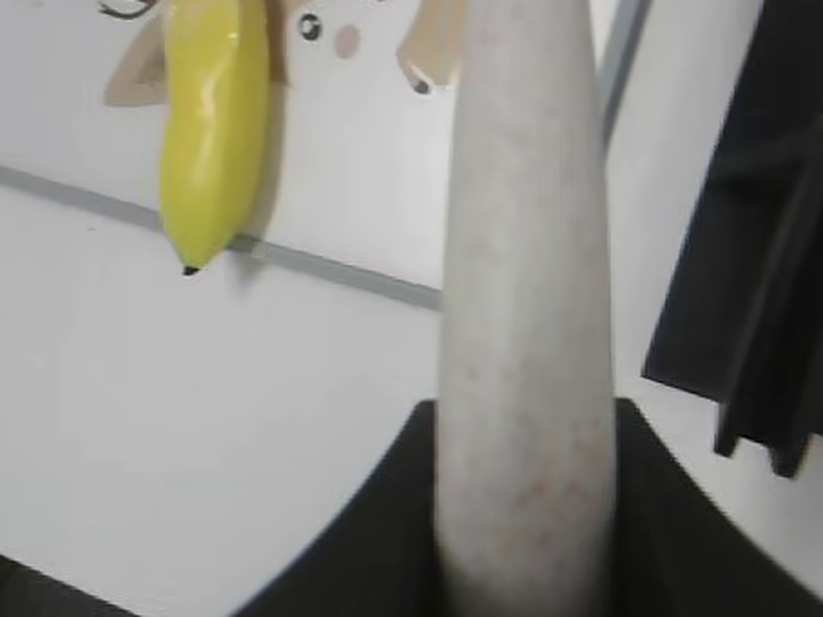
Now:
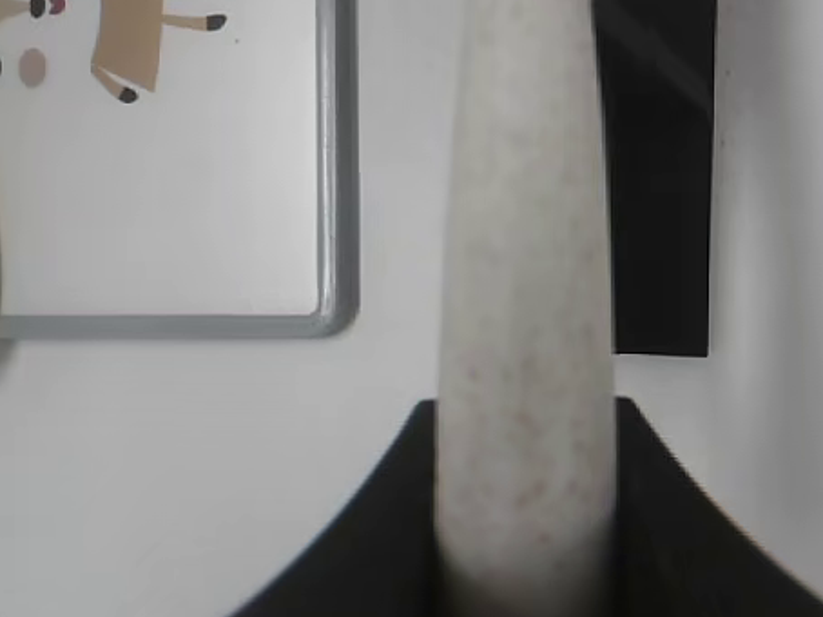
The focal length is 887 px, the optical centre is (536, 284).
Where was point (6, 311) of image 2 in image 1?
[268, 238]
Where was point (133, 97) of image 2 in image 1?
[425, 90]
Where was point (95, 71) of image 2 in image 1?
[399, 59]
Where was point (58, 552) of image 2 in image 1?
[254, 450]
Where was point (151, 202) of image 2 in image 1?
[416, 183]
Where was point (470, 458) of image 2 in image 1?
moved
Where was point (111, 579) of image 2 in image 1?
[291, 486]
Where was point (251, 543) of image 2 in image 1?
hidden
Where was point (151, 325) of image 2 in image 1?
[386, 286]
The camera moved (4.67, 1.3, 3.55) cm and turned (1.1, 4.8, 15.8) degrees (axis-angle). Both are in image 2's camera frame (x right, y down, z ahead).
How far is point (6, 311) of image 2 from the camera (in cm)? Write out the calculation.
Match in image 1: (268, 238)
Lens distortion: small
With the camera's turn undone = (268, 238) rotated by (-1.1, -4.8, -15.8) degrees = (185, 341)
Disparity in x = 185 - 6 = 179 px
Pixels from centre = 185 - 536 = -351 px
Depth = (focal length * move right - pixels from centre * move ahead) / disparity = (887 * 4.67 - (-351) * 3.55) / 179 = (4142.29 - (-1246.05)) / 179 = 5388.34 / 179 = 30.1 cm
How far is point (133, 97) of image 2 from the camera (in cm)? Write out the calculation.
Match in image 1: (425, 90)
Lens distortion: small
With the camera's turn undone = (425, 90) rotated by (-1.1, -4.8, -15.8) degrees = (303, 153)
Disparity in x = 303 - 133 = 170 px
Pixels from centre = 303 - 536 = -233 px
Depth = (focal length * move right - pixels from centre * move ahead) / disparity = (887 * 4.67 - (-233) * 3.55) / 170 = (4142.29 - (-827.15)) / 170 = 4969.44 / 170 = 29.2 cm
